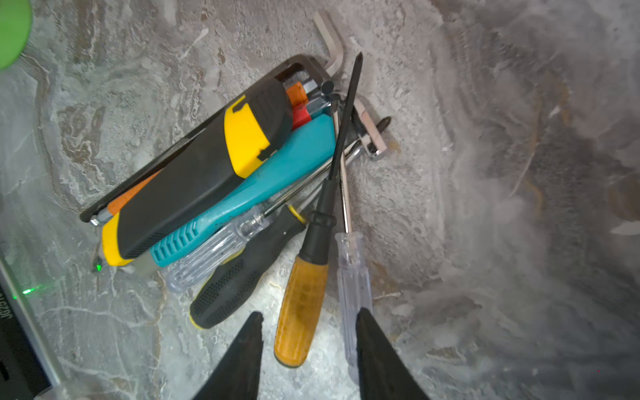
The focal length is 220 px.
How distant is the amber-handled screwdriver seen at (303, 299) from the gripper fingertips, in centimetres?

~2.0 cm

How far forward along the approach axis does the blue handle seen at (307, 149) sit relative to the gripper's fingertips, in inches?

~2.7 in

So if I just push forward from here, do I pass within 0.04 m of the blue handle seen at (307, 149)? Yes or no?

no

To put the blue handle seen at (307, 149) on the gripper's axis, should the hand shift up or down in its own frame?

up

